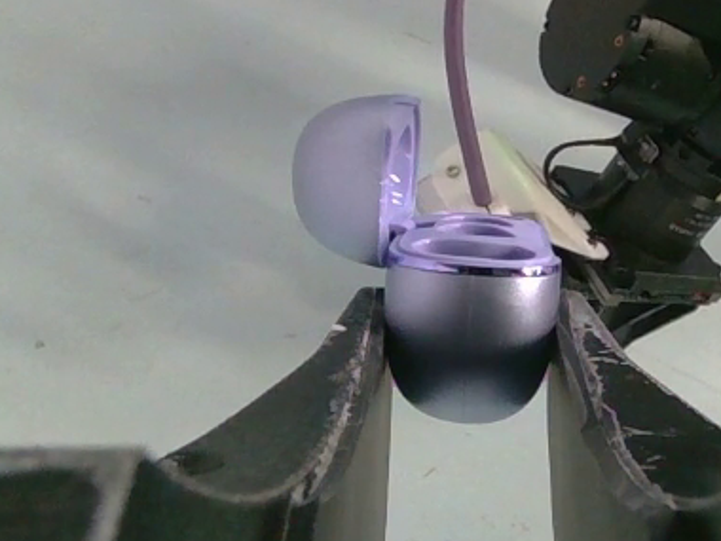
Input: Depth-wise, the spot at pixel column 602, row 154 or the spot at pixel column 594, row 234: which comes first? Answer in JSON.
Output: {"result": "spot at pixel column 594, row 234"}
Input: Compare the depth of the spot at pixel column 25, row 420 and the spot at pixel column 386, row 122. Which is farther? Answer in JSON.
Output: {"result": "spot at pixel column 25, row 420"}
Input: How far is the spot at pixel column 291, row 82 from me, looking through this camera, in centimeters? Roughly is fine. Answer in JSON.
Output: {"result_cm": 58}
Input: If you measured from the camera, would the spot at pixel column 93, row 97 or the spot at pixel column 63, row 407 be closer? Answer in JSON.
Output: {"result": "spot at pixel column 63, row 407"}
